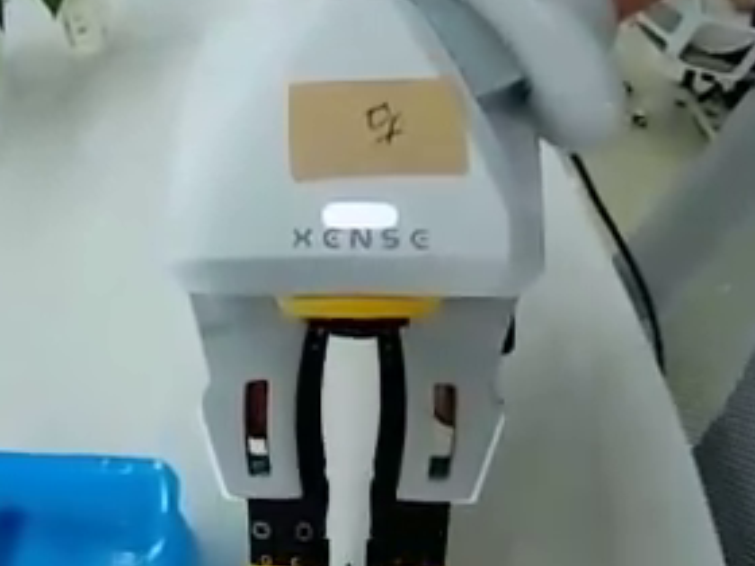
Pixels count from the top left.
- What does the tan label measure lengthwise, in millimetres?
= 25
- Determine the distance from the blue container at pixel (28, 545) to the tan label at pixel (351, 128). Answer in millimetres.
= 250
- Find the depth of the tan label. Answer in millimetres.
= 78
- Estimate the camera's range to the blue container. Answer in millimetres.
= 226
